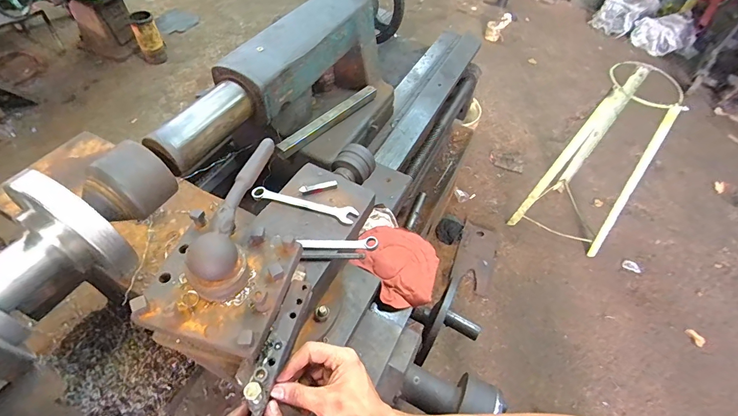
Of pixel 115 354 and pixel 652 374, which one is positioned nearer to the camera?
pixel 115 354

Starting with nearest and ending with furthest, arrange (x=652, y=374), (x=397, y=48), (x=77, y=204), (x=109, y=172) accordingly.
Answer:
(x=77, y=204) → (x=109, y=172) → (x=397, y=48) → (x=652, y=374)

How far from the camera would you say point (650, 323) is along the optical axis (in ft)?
5.45

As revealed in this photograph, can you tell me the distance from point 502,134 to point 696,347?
53.34 inches

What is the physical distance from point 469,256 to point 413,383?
1.22m

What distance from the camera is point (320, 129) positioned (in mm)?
822

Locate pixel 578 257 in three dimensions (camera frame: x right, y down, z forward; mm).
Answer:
(994, 236, 1787)

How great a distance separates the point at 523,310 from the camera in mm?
1624

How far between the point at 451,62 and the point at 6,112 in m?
2.40

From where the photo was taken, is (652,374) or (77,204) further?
(652,374)

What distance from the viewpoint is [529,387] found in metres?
1.42

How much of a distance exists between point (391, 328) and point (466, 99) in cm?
100.3

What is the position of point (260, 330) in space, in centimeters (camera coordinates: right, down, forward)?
(-11.4, 12.8, 39.4)

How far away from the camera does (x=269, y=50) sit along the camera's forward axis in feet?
2.21

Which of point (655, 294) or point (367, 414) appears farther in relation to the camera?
point (655, 294)

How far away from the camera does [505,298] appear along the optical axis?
1646 mm

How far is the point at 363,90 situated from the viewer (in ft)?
2.93

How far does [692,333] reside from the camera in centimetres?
164.3

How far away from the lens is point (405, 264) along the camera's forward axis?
2.276 feet

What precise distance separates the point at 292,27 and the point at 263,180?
0.31 m

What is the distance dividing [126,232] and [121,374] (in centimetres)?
23.2

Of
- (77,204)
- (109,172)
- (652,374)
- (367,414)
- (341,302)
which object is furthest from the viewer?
(652,374)

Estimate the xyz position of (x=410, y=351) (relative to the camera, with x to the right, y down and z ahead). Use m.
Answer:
(0.066, 0.228, 0.602)
